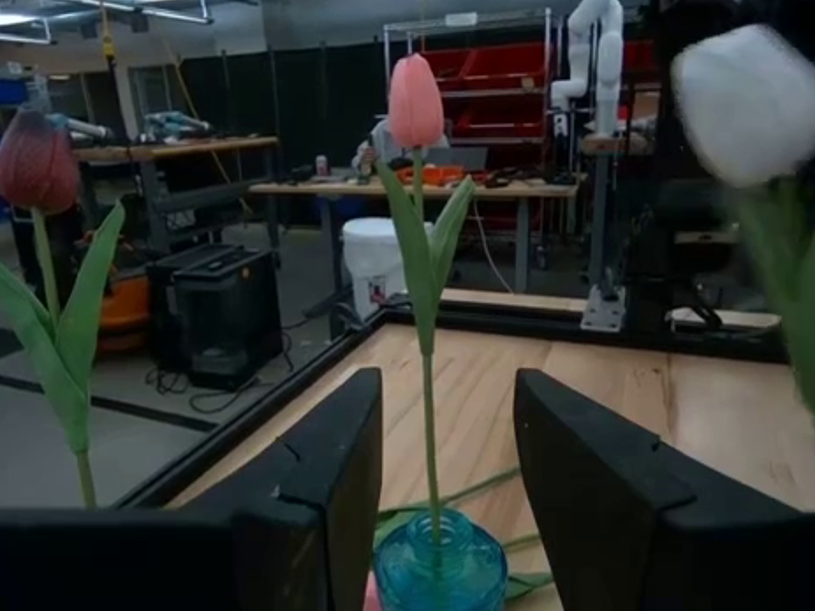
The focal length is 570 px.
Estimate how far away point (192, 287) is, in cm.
243.3
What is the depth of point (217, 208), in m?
3.749
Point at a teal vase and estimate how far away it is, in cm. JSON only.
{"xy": [449, 578], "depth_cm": 29.2}
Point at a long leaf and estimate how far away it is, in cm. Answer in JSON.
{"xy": [78, 326], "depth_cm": 23.6}
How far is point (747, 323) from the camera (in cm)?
77.0
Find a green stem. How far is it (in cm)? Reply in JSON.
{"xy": [81, 455], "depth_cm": 24.3}
